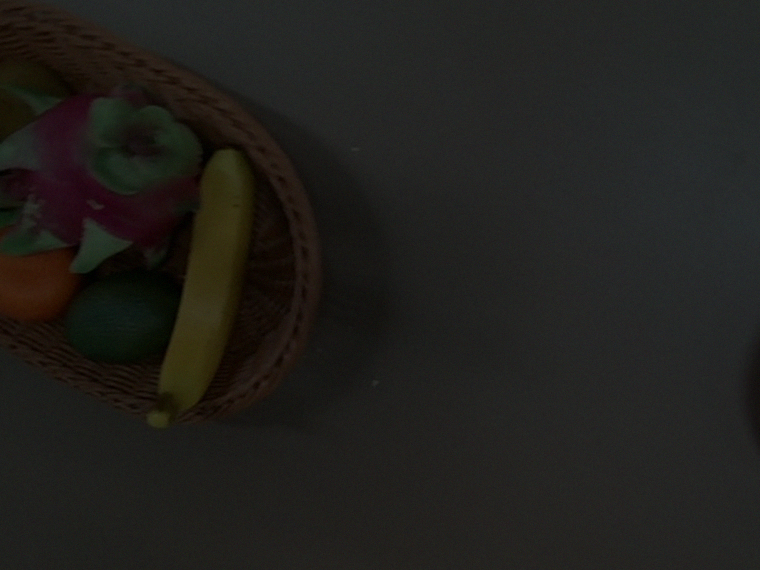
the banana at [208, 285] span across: 1.6 in
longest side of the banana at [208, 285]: 7.3 in
